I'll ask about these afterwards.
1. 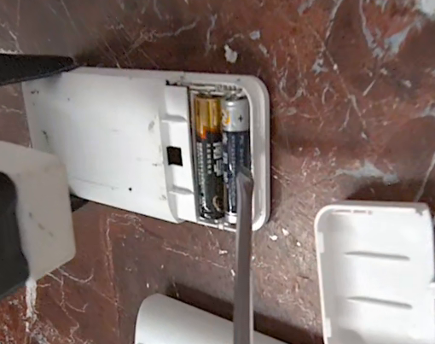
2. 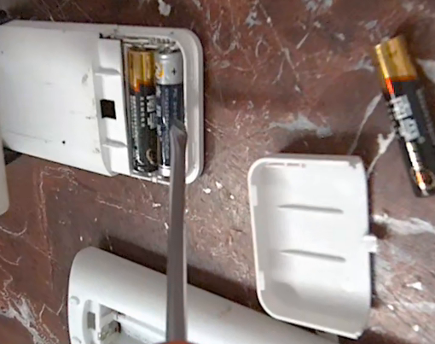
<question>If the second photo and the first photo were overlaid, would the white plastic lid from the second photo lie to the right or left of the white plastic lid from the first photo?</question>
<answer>Left.</answer>
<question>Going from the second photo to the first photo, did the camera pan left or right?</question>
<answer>Left.</answer>
